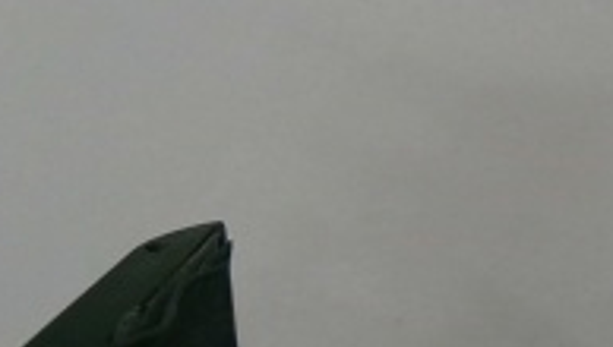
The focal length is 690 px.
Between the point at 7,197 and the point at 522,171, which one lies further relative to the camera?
the point at 7,197

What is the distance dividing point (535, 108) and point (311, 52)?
6.2cm

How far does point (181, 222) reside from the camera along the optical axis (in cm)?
16.7

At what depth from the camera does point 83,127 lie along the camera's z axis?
19.1 centimetres

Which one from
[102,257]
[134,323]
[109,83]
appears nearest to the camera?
[134,323]

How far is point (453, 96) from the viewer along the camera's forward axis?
170 millimetres

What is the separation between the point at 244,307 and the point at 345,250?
0.081 ft

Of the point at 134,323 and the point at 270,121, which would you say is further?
the point at 270,121

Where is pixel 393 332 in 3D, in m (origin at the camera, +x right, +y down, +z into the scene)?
(0.018, 0.033, 0.139)

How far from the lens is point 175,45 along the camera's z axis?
0.660 ft

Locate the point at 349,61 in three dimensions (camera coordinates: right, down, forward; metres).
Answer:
(0.012, -0.029, 0.185)

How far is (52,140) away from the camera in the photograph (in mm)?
191

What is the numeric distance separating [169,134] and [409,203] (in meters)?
0.065

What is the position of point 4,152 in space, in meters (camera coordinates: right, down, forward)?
(-0.074, -0.005, 0.192)

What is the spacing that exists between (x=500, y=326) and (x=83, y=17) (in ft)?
0.493

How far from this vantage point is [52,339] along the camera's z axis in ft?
0.238

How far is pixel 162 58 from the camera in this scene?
0.200m

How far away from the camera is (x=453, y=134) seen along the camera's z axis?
0.537ft

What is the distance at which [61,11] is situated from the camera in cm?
21.9

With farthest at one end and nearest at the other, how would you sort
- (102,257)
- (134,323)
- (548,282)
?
(102,257) → (548,282) → (134,323)

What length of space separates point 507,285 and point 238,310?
0.057 meters
